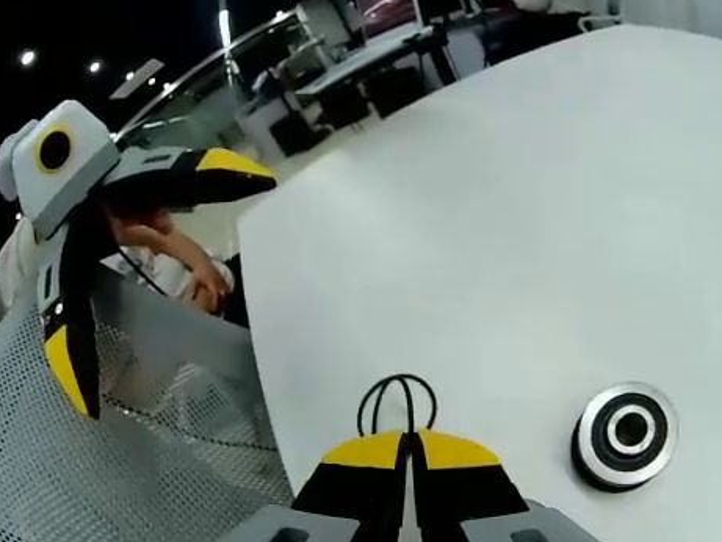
> How far apart are the wheel located at (628, 436) and the surface at (489, 390) in real space, point to point, in cm? Number only.
7.1
> How far off is the surface at (592, 86) from the surface at (334, 310), in cm? Number only.
42.3
> Estimate the distance between the camera and the wheel located at (628, 436). I need it in cm. Number only.
7.8
> Checking: how far is the surface at (481, 400) from my camera right now, in cm? Number only.
14.0
> How far from the surface at (531, 461) is the surface at (450, 223), in cm? Number only.
17.8
> From the camera, how far is the surface at (401, 33), in cm? Number only.
54.8
> the surface at (531, 461) further than 5 centimeters from cam
yes
> Checking: how far is the surface at (401, 33) from the surface at (481, 400), in cm? Number only.
68.1
